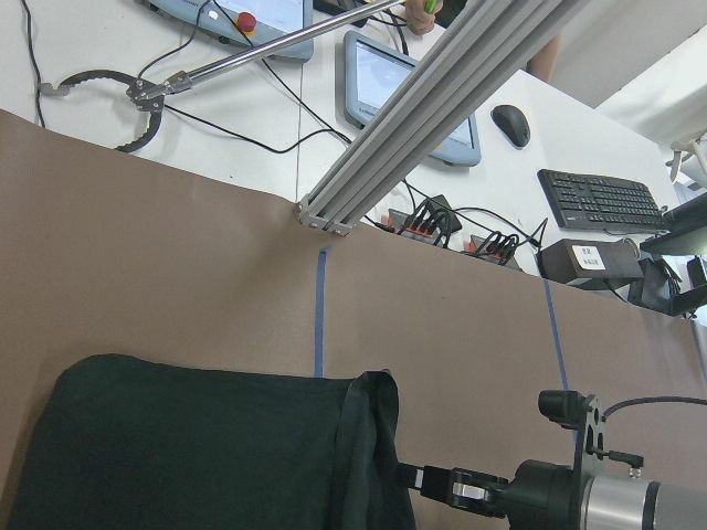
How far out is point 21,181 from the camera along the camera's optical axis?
1.571 feet

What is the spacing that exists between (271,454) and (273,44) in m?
0.60

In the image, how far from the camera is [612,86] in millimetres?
2107

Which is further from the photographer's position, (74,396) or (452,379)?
(452,379)

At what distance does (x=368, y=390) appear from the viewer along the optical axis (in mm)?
560

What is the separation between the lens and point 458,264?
0.74m

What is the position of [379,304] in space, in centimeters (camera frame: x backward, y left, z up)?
(-63.5, -3.1, -4.5)

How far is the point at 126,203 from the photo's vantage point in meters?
0.52

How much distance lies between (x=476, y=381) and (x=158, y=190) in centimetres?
44.7

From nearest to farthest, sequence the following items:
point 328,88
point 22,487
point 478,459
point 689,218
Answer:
1. point 22,487
2. point 478,459
3. point 328,88
4. point 689,218

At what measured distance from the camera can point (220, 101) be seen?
78.3 cm

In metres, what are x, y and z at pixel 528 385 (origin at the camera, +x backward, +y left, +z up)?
(-0.708, -0.240, -0.163)

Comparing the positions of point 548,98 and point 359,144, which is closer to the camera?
point 359,144

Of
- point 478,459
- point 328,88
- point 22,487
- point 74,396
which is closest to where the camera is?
point 22,487

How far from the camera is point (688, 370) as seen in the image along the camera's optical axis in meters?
0.93

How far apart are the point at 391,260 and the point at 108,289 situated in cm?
34.2

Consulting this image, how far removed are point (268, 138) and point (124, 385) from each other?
0.48 metres

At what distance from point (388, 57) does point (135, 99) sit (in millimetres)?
519

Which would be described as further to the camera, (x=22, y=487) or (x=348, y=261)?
(x=348, y=261)

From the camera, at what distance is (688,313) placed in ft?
3.74

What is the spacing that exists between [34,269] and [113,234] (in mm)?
76

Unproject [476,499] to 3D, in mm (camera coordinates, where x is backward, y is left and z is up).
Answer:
(-426, -102, -192)

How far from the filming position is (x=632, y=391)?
2.702ft
